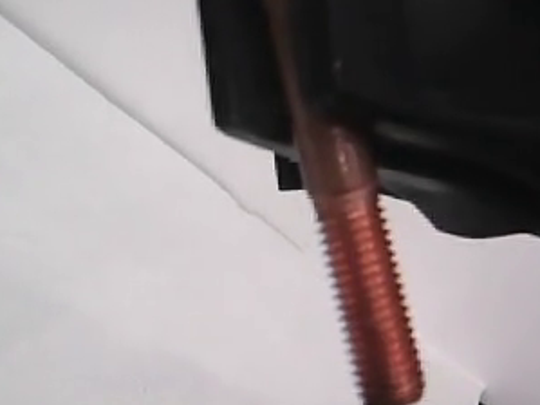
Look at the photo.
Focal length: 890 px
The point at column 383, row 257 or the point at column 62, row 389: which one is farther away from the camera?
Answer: the point at column 62, row 389
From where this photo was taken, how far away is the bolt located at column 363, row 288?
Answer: 10.2 cm
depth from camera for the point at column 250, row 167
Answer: 80.7 cm
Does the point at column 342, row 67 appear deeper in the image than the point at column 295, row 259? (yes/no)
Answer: no
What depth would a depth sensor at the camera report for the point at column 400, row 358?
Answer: 10.5 cm
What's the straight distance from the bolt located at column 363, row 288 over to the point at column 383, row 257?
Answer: 0.4 cm
